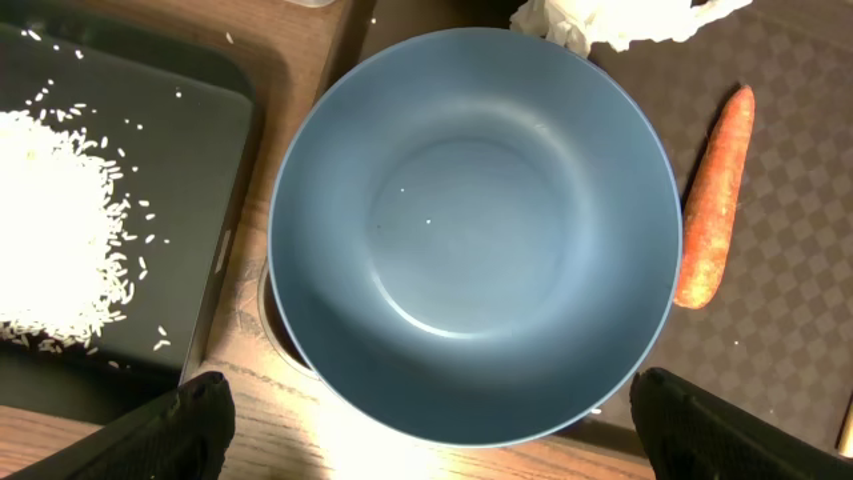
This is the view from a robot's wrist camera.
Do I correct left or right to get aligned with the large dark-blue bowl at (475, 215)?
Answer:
Right.
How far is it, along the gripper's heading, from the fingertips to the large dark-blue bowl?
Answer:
6.4 inches.
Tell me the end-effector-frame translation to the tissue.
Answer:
3.1 inches to the right; 3.0 inches up; 7.6 inches forward.
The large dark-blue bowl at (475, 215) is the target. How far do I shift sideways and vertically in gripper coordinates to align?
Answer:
1.0 inches to the right; 1.0 inches down.
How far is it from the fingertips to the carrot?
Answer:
8.9 inches.
